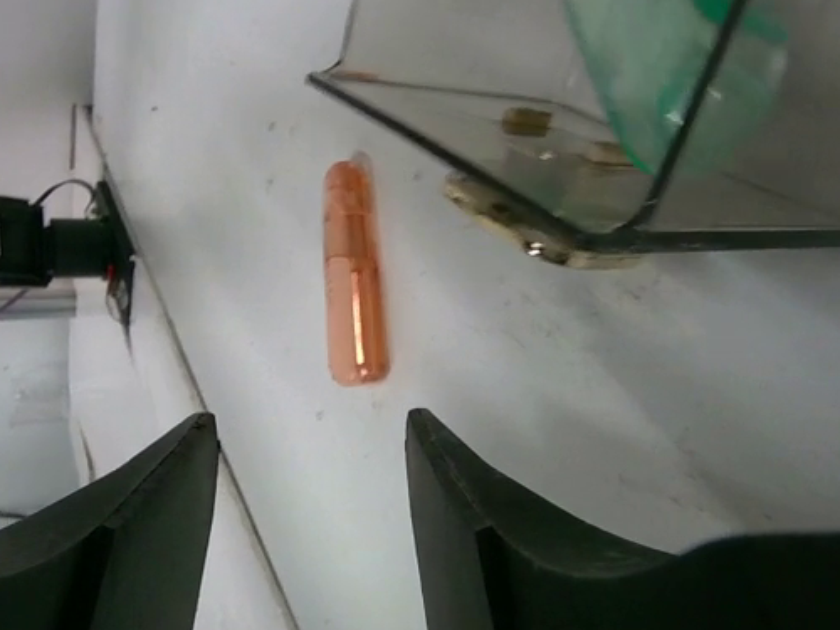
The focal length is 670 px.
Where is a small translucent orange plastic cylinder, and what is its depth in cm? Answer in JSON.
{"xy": [358, 360], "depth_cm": 24.5}
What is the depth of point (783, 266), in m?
0.122
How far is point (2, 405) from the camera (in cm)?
129.8
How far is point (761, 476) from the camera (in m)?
0.128
